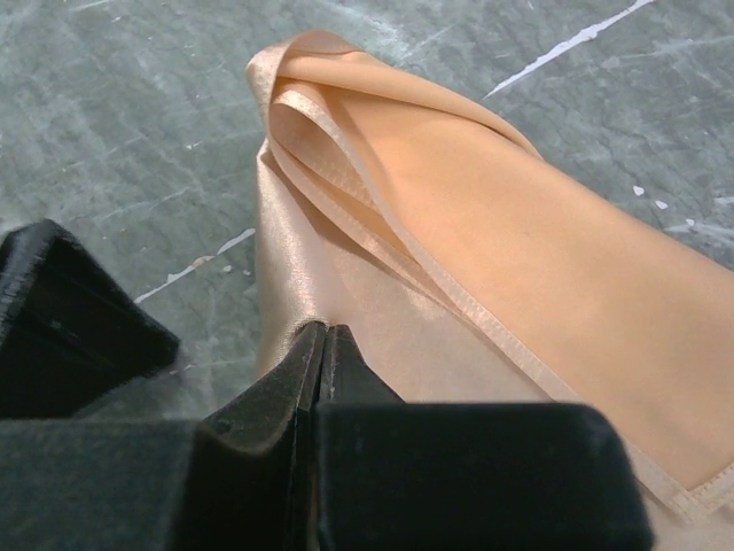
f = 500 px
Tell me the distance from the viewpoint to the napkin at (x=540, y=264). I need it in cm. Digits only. 19.9
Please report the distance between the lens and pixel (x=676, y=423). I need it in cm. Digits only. 19.0
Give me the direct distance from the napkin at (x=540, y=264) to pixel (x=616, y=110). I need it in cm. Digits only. 7.8
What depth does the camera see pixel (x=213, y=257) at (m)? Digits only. 0.216
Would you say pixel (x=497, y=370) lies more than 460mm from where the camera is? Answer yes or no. No.
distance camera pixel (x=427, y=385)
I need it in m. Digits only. 0.206
